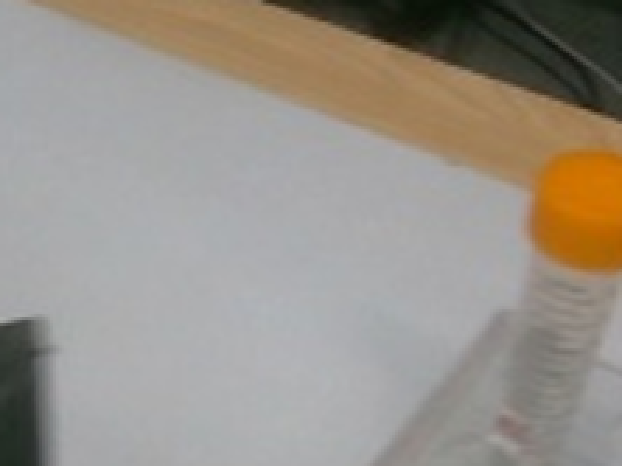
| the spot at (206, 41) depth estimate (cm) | 48.7 |
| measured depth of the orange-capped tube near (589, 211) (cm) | 15.8 |
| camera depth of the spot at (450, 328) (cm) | 30.5 |
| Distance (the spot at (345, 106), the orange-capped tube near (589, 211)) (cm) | 29.1 |
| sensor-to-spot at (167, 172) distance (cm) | 36.8 |
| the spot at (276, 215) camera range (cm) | 34.8 |
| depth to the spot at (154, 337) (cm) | 29.9 |
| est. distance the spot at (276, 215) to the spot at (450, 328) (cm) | 8.1 |
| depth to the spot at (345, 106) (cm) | 44.3 |
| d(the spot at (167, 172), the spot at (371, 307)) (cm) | 10.6 |
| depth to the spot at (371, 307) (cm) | 31.2 |
